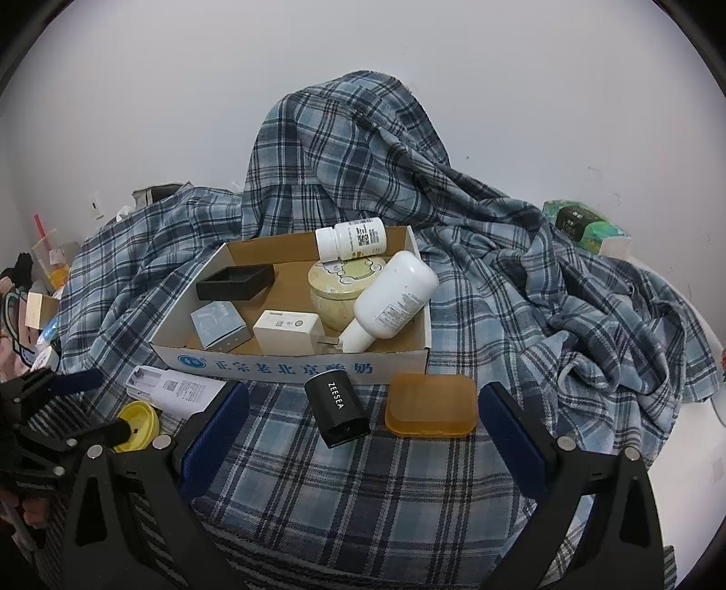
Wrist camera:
Is the black tray at 236,282 more than 400 mm from where the picture was taken? Yes or no? No
How far from the camera would you say the orange soap box at 431,405 is in mm? 162
What's the range from the camera to the shallow cardboard box at 291,363 in mm? 184
is the green tissue pack at 586,225 more distant from the lens than the white charger at 286,338
Yes or no? Yes
What is the range offset of the spot at 256,90 behind the spot at 349,446 in mm? 201
Can you tell how far the yellow lid at 136,425 is from the camera in mm? 166
